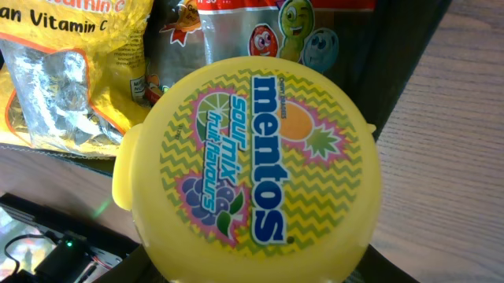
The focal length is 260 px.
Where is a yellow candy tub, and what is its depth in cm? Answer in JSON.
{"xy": [247, 180], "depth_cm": 6.3}
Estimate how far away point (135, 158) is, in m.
0.067
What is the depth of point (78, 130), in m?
0.132
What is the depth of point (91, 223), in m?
0.446
